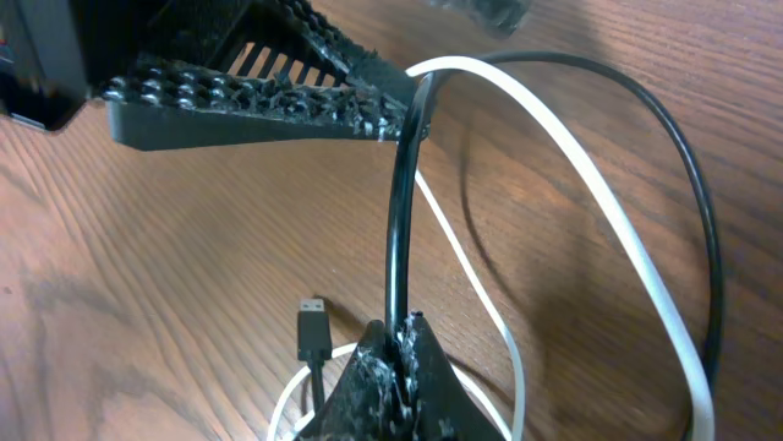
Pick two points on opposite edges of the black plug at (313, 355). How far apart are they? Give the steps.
Physical span ≈ 1.4 cm
Endpoints: (297, 355), (330, 355)
Apparent span = 330 − 297 = 33 px
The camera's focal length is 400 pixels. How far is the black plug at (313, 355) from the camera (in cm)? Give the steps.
Distance from the camera = focal length × physical span ÷ apparent span = 400 × 1.4 ÷ 33 = 17.0 cm
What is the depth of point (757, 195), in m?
0.168
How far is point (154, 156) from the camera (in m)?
0.285
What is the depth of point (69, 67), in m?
0.073
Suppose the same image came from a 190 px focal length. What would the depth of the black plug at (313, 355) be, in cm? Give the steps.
Distance from the camera = focal length × physical span ÷ apparent span = 190 × 1.4 ÷ 33 = 8.1 cm
